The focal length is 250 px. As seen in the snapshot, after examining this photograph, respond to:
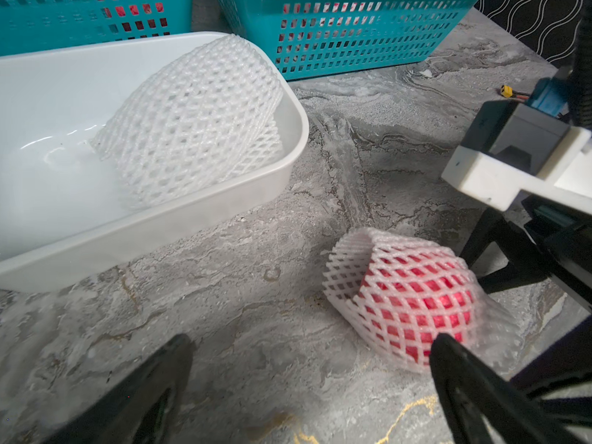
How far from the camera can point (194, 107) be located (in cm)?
18.2

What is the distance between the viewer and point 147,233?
0.167 m

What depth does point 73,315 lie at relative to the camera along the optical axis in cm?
18.3

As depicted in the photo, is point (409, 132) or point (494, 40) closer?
point (409, 132)

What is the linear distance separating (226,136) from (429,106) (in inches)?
11.38

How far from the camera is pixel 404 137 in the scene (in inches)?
11.60

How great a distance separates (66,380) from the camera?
168 mm

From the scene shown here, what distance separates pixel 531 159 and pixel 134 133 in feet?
0.771

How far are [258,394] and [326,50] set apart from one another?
319mm

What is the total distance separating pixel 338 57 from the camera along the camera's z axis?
11.67 inches

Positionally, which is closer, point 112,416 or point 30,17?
point 112,416

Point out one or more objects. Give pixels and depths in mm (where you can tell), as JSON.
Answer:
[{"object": "white tub", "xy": [210, 216], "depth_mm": 192}, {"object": "empty foam net", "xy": [195, 127]}]

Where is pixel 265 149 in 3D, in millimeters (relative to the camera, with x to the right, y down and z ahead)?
(-25, -57, 206)

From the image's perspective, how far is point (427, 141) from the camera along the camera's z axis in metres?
0.295

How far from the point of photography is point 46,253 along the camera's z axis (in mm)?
136

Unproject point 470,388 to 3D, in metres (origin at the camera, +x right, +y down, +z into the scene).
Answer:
(0.052, 0.046, 0.072)

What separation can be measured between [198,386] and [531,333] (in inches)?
10.64

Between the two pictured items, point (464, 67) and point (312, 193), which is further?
point (464, 67)
